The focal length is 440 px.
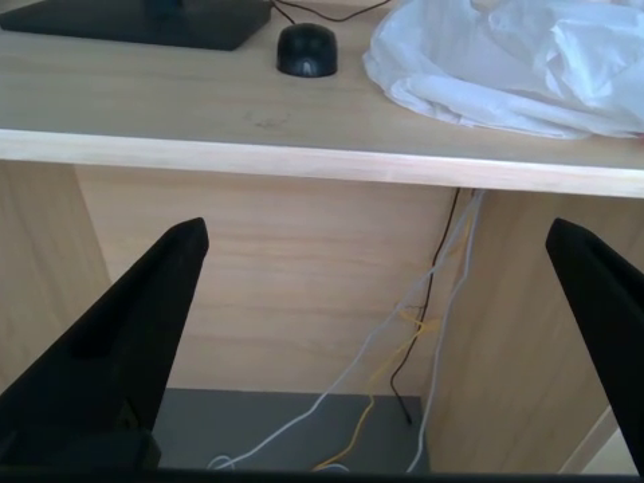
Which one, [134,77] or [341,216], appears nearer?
[134,77]

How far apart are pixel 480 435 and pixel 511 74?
0.720m

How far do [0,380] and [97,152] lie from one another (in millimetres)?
641

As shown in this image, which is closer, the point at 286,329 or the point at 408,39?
the point at 408,39

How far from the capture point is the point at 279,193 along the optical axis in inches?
34.77

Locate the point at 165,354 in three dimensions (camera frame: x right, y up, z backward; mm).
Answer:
(-37, -27, -105)

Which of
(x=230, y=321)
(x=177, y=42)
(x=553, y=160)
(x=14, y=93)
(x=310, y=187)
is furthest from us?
(x=230, y=321)

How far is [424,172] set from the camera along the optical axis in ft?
0.911

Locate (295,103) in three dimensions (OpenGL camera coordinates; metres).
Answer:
(-0.020, 0.104, -0.335)

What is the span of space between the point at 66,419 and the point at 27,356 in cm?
86.1

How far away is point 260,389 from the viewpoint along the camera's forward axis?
1257 millimetres

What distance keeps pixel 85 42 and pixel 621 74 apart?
44.7 centimetres

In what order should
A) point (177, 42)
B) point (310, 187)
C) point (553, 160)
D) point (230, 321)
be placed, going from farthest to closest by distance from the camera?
point (230, 321)
point (310, 187)
point (177, 42)
point (553, 160)

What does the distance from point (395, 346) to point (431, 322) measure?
0.124m

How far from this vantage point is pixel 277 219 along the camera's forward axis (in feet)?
3.009

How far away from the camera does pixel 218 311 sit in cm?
108.3

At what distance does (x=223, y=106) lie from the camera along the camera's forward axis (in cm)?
32.4

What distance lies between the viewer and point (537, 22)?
0.818ft

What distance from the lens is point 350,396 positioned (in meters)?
1.210

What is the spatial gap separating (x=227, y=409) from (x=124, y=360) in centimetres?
122.4

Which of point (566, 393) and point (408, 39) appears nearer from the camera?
point (408, 39)

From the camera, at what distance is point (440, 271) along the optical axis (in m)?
0.952

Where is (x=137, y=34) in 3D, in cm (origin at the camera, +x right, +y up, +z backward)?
(-18.3, 20.6, -44.5)
